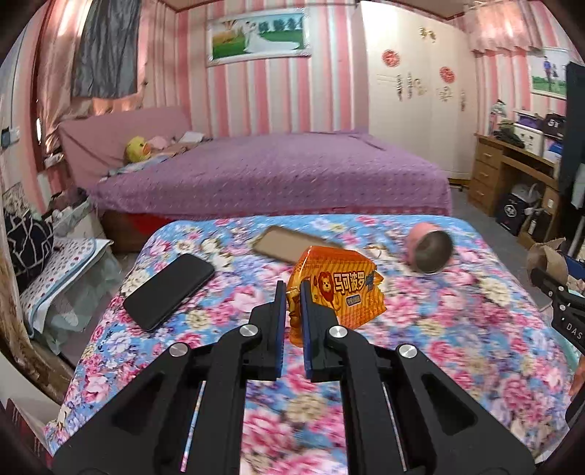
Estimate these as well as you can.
**Depth check: which is nearer the camera, the spot at pixel (149, 282) or the spot at pixel (142, 129)?**
spot at pixel (149, 282)

**Along the viewing direction, how far away is the spot at pixel (130, 128)? I need it in m. Number only.**
1.45

**Let me know the depth of the spot at pixel (450, 146). I need it in m. Number only.**
2.05

**how far is the spot at pixel (142, 129) from the spot at pixel (334, 347) in real life
I need it in m. Number only.**
2.32

**Is distance camera to the spot at pixel (324, 63) smaller than 1.1 meters? (Y/N)**
N.

**Give me the range from the camera to the spot at pixel (374, 164). I need it in m. Number only.**
0.97

